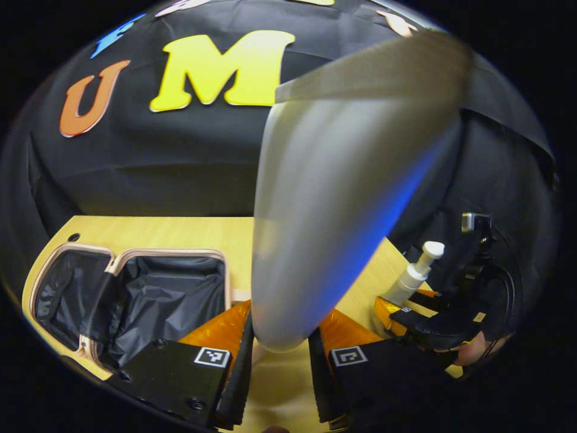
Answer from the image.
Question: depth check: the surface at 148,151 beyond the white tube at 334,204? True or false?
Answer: True

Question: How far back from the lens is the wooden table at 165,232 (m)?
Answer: 0.425 meters

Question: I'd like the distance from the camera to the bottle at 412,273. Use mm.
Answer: 238 millimeters

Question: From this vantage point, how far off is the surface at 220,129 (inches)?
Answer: 15.1 inches

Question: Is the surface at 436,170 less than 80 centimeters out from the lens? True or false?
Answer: True

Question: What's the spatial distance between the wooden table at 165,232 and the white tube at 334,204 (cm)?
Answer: 50.9 centimeters

